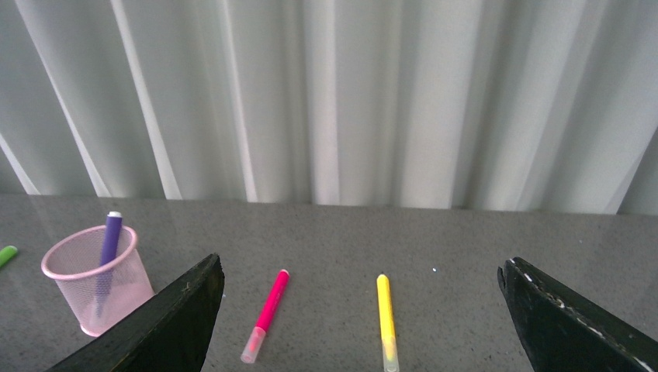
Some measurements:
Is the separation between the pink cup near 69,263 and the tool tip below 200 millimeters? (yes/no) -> no
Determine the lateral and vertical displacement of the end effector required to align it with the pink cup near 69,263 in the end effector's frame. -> 301 millimeters to the left, then 202 millimeters down
